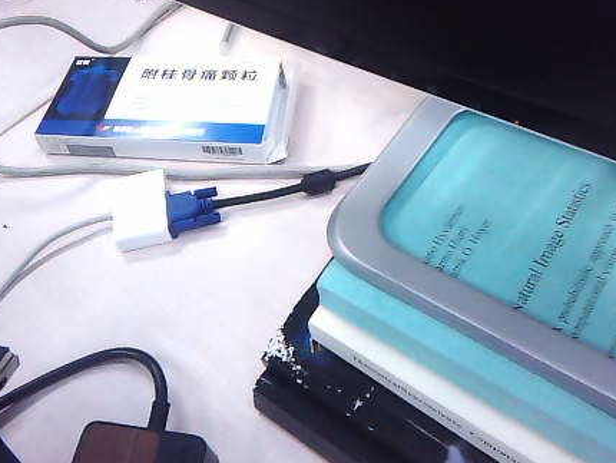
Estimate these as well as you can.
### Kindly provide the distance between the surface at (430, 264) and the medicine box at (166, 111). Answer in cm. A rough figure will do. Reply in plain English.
approx 28 centimetres

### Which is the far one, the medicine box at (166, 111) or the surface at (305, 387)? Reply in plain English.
The medicine box at (166, 111), by depth.

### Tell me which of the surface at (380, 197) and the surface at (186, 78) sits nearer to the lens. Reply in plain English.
That's the surface at (380, 197).

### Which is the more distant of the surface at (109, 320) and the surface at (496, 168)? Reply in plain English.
The surface at (109, 320) is farther.

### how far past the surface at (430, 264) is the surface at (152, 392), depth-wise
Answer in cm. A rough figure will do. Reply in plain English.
Roughly 8 centimetres.

